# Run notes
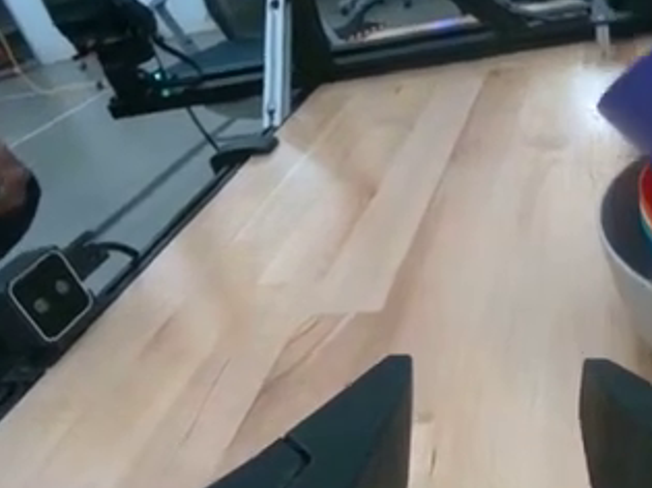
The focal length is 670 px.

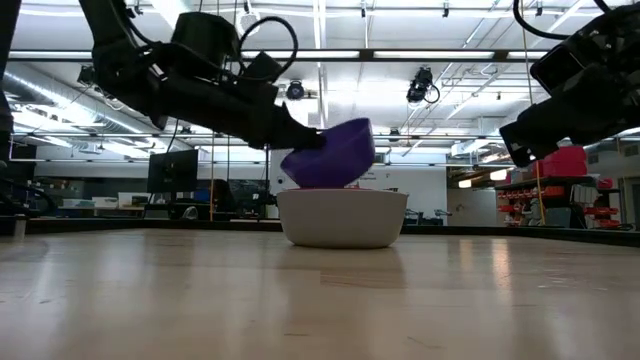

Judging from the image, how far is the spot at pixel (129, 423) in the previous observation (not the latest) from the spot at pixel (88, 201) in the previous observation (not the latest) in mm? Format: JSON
{"answer_mm": 2467}
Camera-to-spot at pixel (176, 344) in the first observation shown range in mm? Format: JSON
{"answer_mm": 390}
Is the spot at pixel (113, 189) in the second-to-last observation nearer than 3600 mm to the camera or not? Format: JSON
{"answer": true}
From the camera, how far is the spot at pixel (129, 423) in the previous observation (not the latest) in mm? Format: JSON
{"answer_mm": 343}
